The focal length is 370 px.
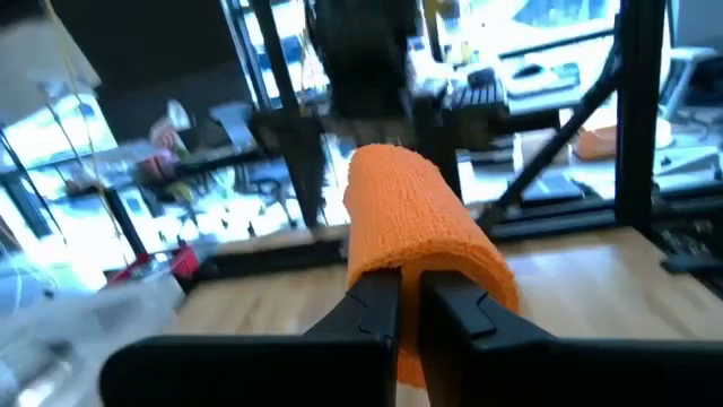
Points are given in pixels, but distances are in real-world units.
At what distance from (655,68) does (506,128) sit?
0.388 m

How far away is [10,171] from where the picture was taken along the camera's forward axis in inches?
134.96

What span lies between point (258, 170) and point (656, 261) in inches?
114.42

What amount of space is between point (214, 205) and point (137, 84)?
1.273 m

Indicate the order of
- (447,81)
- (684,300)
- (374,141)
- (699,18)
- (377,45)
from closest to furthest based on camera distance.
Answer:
(377,45) < (374,141) < (684,300) < (447,81) < (699,18)

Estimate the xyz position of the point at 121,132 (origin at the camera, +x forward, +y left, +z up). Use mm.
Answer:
(3364, 2263, 691)

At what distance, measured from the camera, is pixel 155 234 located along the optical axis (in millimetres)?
3346

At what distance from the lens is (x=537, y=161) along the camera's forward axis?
0.510 metres

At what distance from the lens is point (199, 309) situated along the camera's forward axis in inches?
23.51

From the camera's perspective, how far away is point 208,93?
3214 millimetres

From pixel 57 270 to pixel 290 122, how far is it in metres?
4.101

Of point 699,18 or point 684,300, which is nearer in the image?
point 684,300

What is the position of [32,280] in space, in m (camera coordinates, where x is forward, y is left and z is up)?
(3.194, 2.940, -0.651)

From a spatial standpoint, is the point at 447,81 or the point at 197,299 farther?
the point at 447,81

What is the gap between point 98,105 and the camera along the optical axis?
329.7 centimetres

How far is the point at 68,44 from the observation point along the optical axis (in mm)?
3140

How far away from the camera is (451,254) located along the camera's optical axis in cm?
9.1

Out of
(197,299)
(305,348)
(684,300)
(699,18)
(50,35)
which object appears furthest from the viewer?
(50,35)

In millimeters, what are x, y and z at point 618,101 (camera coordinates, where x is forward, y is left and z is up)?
(465, -327, 136)

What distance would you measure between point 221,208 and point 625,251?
3.262m

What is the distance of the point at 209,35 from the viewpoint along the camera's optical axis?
3.083 m

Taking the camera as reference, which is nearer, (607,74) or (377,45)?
(377,45)

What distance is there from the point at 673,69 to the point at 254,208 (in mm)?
2975
